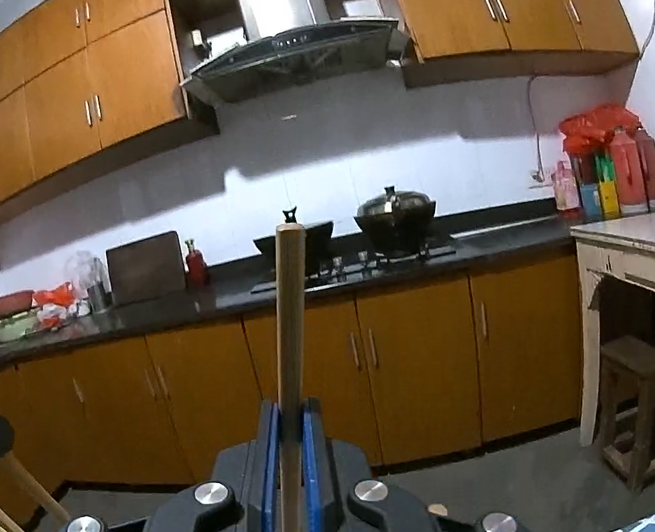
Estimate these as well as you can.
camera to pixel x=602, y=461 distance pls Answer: approx. 3.6 feet
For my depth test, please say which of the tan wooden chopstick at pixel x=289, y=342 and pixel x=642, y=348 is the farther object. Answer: pixel x=642, y=348
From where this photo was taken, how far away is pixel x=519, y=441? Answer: approx. 4.6 feet
